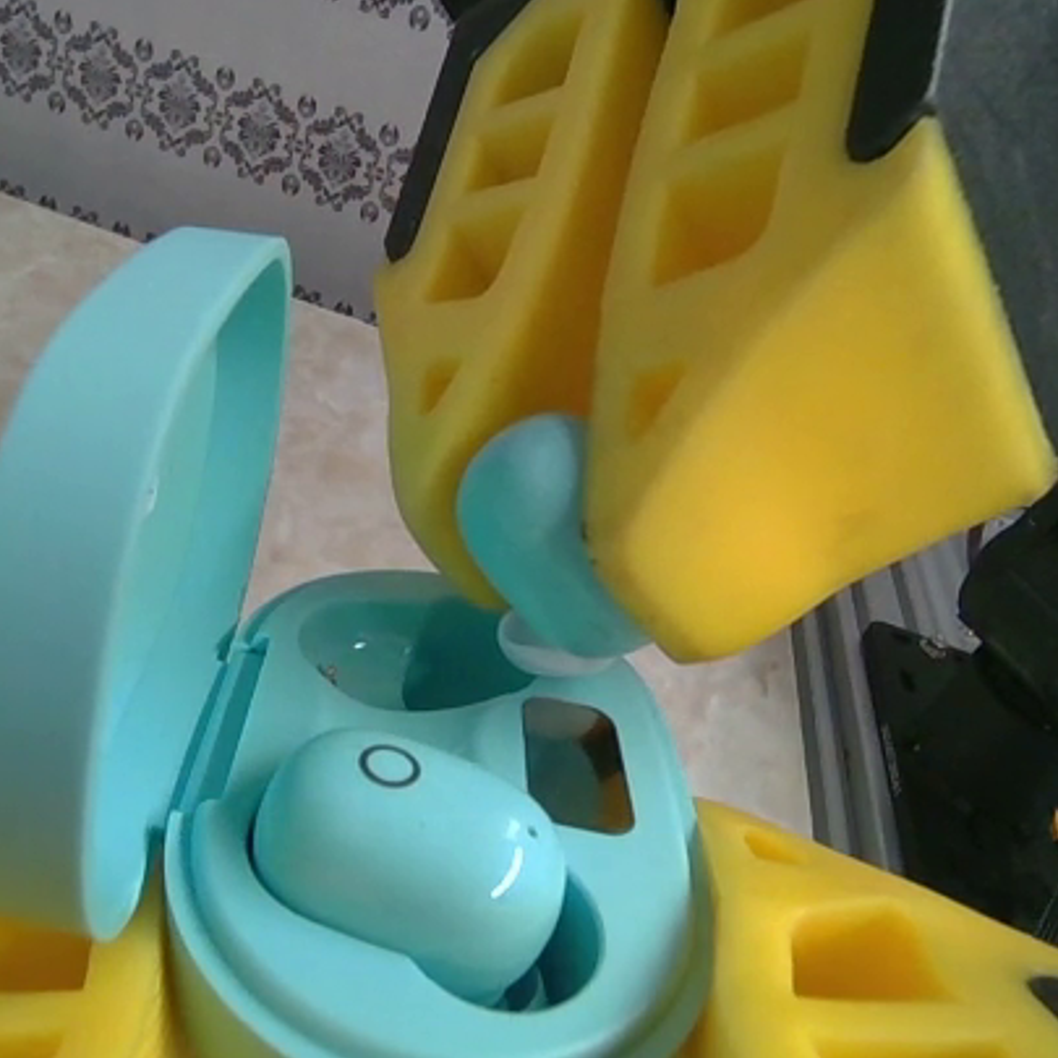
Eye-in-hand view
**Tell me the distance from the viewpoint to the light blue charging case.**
About 58 millimeters

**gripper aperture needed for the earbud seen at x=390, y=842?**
About 14 millimeters

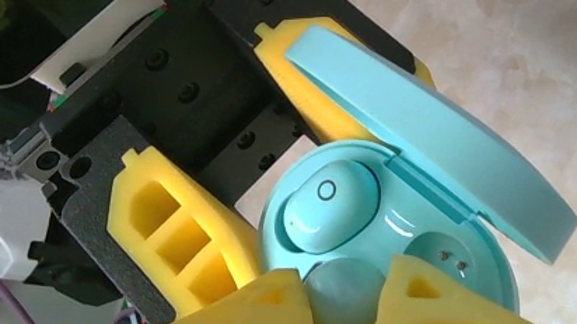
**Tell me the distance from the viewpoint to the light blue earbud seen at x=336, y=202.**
About 101 millimeters

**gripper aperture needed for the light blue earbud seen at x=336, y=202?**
About 13 millimeters

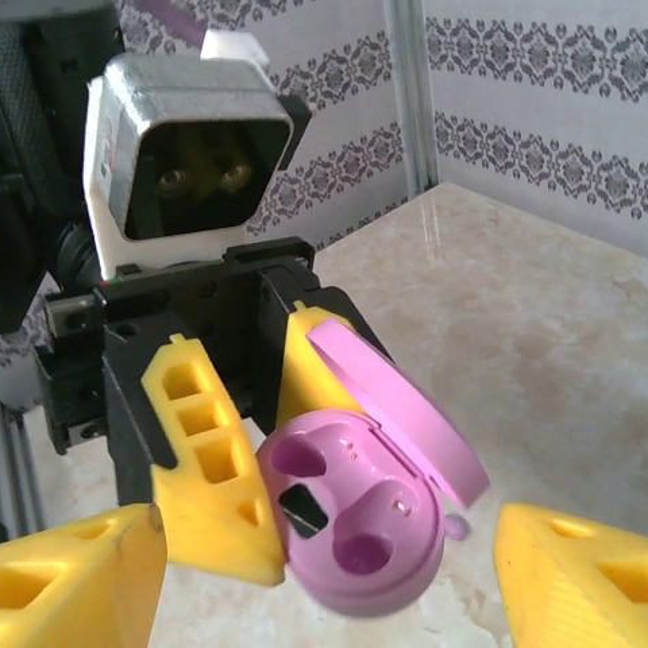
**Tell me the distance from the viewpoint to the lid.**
About 119 millimeters

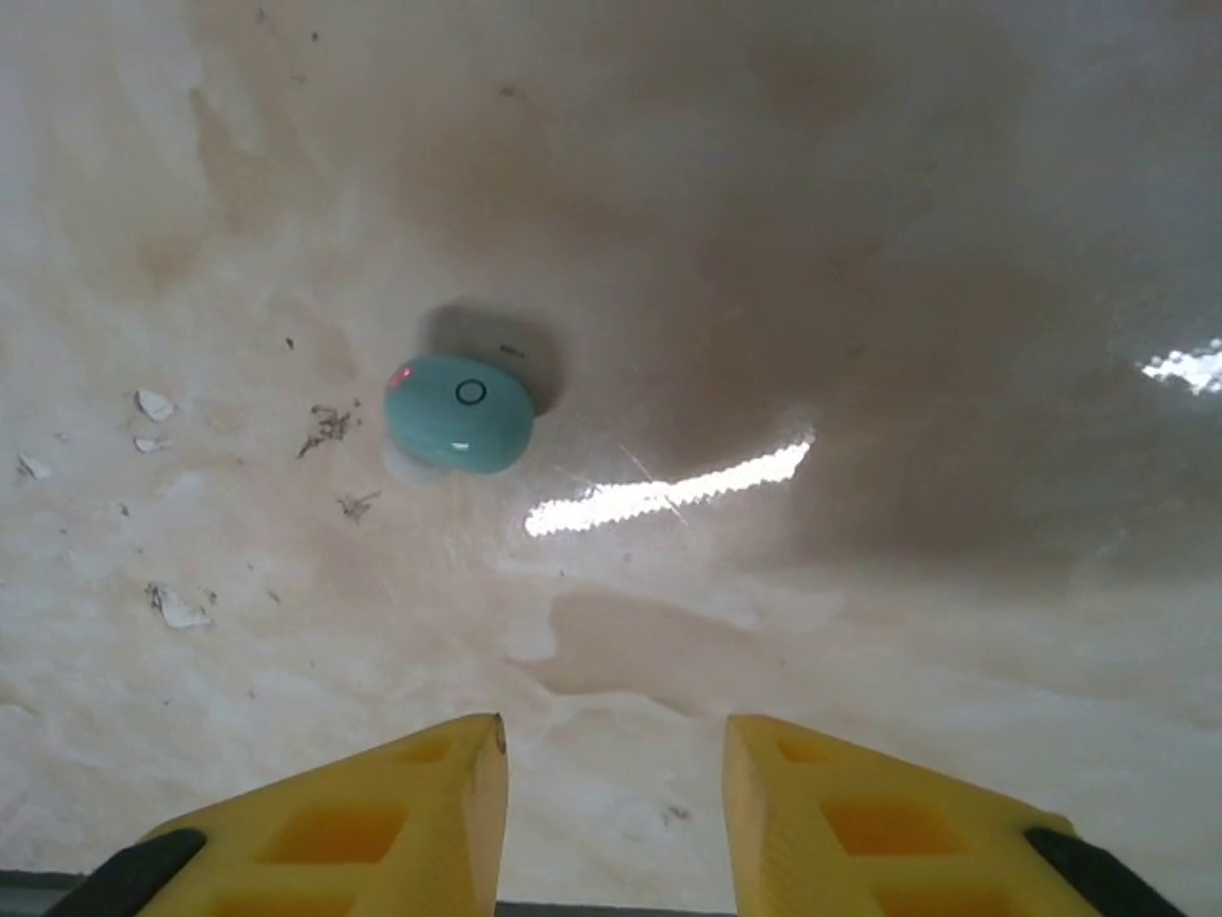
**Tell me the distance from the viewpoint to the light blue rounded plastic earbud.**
About 104 millimeters

